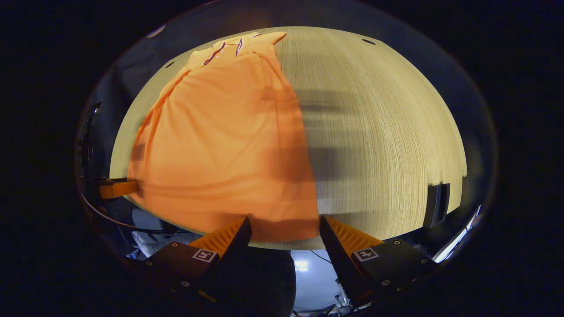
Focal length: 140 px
Operator: Checking: how far is the point at (389, 221) from my camera right now? Report lengths in m.
Robot: 0.121
Operator: How much greater is the camera distance to the point at (205, 97) than to the point at (201, 182)? Report lengths in m.
Robot: 0.036
Operator: Give the range difference of the point at (250, 121) relative to the point at (345, 201). Report lengths in m.
Robot: 0.032
